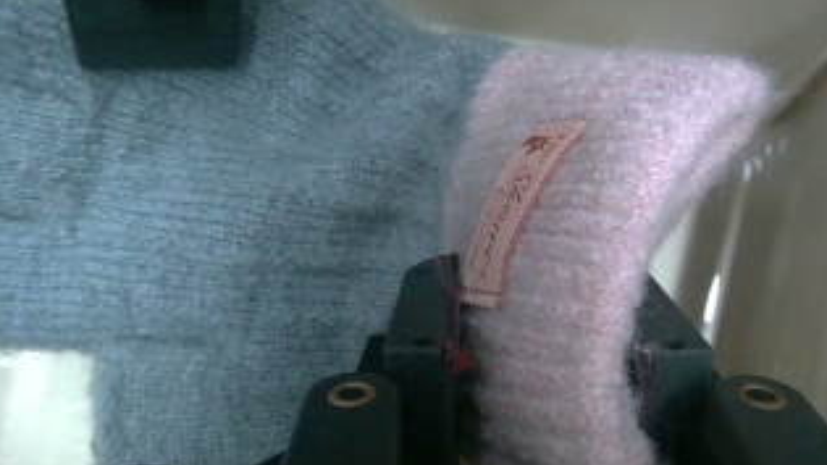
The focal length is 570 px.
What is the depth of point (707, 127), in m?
0.09
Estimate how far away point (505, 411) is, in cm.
8.6
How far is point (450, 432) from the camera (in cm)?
7.9
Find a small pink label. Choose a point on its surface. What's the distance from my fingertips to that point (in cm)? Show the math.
Where the fingertips would meet: at (518, 324), depth ≈ 11.4 cm
Small pink label: at (534, 161), depth ≈ 9.4 cm
Ahead = object depth − fingertip depth = 9.4 − 11.4 = -2.0 cm
Right of the fingertips ≈ 0.1 cm
Down from the fingertips ≈ -2.8 cm
Total distance = √(ahead² + right² + down²) = √((-2.0)² + 0.1² + (-2.8)²) = 3.4 cm
